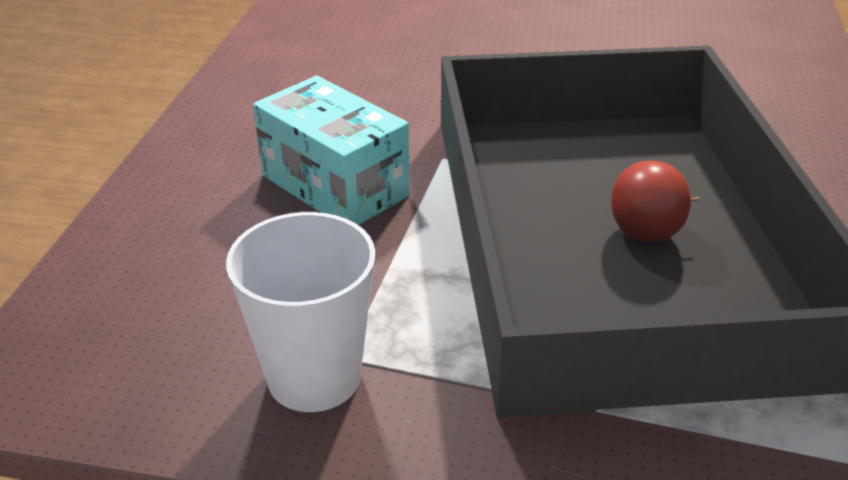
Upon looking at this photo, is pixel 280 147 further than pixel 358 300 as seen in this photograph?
Yes

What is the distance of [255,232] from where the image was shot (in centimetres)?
58.6

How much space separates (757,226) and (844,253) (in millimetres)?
134

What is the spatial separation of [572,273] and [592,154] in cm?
17.9

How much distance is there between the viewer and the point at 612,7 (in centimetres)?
112.3

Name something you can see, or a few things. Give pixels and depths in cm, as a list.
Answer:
- cup (305, 333): 54.5 cm

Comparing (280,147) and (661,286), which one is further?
(280,147)

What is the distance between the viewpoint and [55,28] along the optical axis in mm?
2908

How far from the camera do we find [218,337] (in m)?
0.663

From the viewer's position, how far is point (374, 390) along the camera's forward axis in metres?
0.621

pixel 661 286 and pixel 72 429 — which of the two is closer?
pixel 72 429

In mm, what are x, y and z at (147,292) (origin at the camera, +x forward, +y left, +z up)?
(702, 215, -41)

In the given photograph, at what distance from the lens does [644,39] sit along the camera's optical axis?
41.39 inches

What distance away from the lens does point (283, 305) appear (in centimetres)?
52.7

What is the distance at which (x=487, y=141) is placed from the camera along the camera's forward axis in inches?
34.25

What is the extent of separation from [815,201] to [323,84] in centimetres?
42.0

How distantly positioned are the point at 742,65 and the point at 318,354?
66.0cm

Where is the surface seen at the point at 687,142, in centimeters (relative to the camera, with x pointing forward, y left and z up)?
(86.8, -25.3, 9.4)
